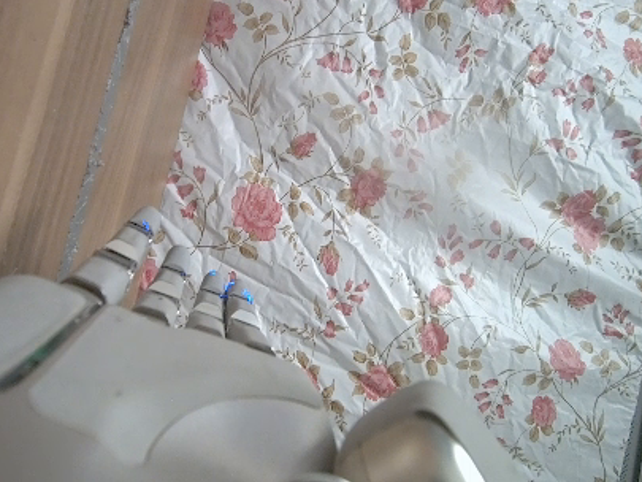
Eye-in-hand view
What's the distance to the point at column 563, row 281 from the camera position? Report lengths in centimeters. 65.6
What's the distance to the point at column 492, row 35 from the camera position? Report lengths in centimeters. 60.7
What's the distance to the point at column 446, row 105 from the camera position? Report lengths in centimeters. 60.6
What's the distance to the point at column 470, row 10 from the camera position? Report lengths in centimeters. 59.7
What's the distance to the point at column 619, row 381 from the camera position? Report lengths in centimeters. 67.7
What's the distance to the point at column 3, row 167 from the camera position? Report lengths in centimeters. 14.2
